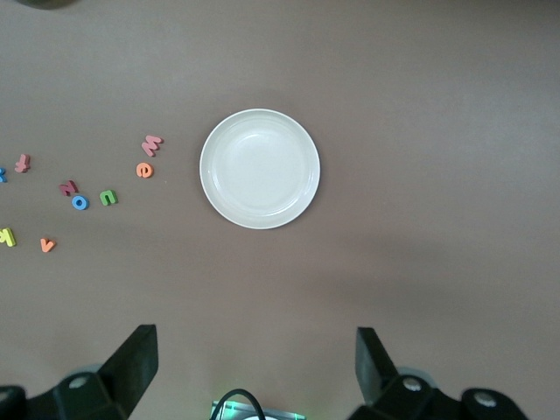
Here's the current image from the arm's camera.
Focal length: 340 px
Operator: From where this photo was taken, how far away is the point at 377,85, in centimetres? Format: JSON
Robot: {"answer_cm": 55.4}
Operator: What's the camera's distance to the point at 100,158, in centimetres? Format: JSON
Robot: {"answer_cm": 58.3}
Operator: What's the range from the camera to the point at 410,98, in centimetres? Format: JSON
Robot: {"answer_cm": 55.8}
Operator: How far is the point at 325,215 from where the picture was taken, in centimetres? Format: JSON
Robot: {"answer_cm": 60.2}
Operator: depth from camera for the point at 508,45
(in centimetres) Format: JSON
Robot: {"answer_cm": 54.0}
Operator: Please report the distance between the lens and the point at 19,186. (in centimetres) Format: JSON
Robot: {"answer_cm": 59.4}
